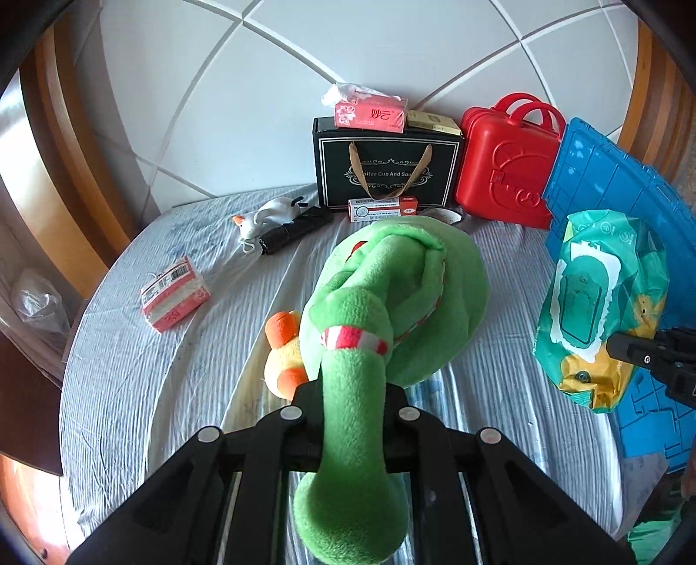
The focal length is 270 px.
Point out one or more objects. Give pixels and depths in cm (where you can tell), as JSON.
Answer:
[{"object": "striped table", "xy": [143, 374], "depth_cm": 33.4}, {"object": "green plush toy", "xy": [392, 304]}]

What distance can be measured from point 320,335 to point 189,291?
0.372m

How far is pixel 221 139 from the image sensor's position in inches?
19.67

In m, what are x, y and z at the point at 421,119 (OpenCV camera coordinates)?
(0.140, -0.332, 0.415)

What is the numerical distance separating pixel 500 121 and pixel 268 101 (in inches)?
18.56

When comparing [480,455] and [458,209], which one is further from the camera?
[458,209]

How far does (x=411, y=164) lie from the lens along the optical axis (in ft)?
1.488

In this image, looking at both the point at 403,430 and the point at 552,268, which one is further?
the point at 552,268

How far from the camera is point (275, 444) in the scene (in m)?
0.067

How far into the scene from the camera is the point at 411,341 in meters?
0.135

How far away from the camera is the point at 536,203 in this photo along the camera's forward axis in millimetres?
449

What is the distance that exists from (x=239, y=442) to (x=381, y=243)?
106 millimetres

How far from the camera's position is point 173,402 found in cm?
31.2

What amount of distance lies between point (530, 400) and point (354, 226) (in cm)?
43.9

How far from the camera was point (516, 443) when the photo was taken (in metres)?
0.269

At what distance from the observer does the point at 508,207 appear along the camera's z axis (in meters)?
0.474

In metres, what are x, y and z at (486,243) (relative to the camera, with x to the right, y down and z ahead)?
(0.285, -0.105, 0.491)

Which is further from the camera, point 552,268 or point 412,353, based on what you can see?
point 552,268
